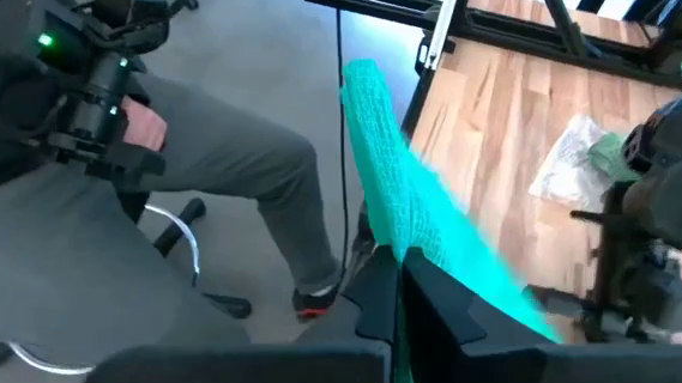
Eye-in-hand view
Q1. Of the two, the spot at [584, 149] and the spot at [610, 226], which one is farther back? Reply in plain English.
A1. Comparing how far the spot at [584, 149] and the spot at [610, 226] are from the camera, the farther is the spot at [584, 149].

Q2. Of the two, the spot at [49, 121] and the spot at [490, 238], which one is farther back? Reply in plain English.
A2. Comparing how far the spot at [49, 121] and the spot at [490, 238] are from the camera, the farther is the spot at [490, 238].

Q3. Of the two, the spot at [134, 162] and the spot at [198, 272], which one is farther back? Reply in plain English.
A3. Comparing how far the spot at [134, 162] and the spot at [198, 272] are from the camera, the farther is the spot at [198, 272].

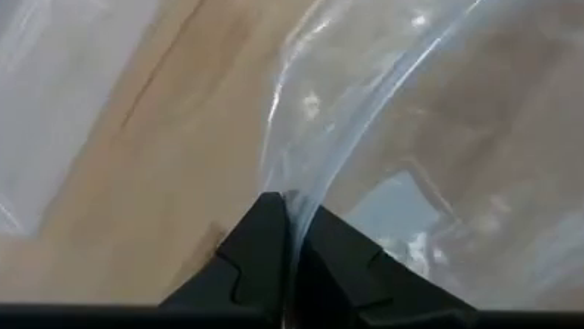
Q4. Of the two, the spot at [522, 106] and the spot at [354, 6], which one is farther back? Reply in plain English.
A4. Comparing how far the spot at [522, 106] and the spot at [354, 6] are from the camera, the farther is the spot at [354, 6].

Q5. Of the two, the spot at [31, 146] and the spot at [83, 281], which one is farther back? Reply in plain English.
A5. Comparing how far the spot at [31, 146] and the spot at [83, 281] are from the camera, the farther is the spot at [31, 146].

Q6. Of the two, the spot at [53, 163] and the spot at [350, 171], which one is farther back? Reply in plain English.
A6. Comparing how far the spot at [53, 163] and the spot at [350, 171] are from the camera, the farther is the spot at [53, 163].

